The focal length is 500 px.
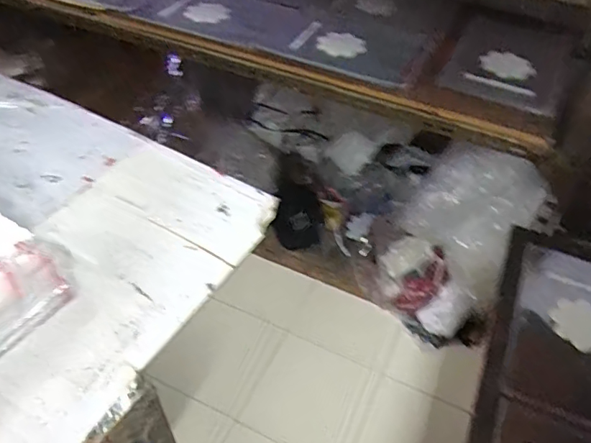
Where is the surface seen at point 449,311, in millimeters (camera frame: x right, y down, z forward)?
(460, 269, 1495)

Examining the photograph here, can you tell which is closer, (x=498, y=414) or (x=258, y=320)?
(x=498, y=414)

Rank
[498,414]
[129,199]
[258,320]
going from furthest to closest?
[258,320]
[498,414]
[129,199]

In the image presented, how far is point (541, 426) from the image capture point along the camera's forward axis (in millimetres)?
852

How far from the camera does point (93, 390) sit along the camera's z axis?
525 mm

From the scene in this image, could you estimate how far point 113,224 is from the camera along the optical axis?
688 millimetres

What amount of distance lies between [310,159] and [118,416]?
142.5 cm

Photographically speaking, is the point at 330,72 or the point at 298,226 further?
the point at 298,226

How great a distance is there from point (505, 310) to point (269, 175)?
1146mm

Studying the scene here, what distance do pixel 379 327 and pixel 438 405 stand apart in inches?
10.54

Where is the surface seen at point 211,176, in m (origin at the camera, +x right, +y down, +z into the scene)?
(-0.128, -0.069, 0.767)

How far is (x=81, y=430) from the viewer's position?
0.498 metres

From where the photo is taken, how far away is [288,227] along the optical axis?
169.1 centimetres

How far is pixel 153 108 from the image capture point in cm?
232.9

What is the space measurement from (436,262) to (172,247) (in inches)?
43.95

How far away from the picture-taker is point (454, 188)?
5.260 ft

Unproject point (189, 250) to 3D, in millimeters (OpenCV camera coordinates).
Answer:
(-141, 39, 668)

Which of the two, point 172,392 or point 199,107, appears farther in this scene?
point 199,107

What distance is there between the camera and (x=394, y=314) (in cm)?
152.2

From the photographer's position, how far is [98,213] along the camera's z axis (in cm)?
70.4

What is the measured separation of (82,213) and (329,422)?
0.915 metres

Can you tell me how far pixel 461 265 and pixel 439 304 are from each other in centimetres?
13.9

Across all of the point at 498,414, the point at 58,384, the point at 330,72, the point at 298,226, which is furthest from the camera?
the point at 298,226
